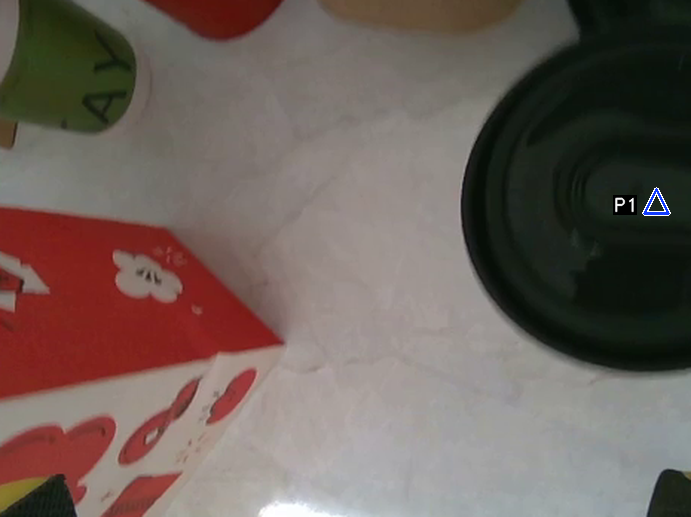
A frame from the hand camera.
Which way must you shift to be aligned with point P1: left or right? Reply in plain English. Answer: To grasp point P1, the jaws have to slide right.
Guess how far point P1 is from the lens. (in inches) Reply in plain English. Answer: The distance between the lens and point P1 is 5.3 inches.
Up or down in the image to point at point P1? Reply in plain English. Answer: For pointing at point P1, the required shift in the wrist image is up.
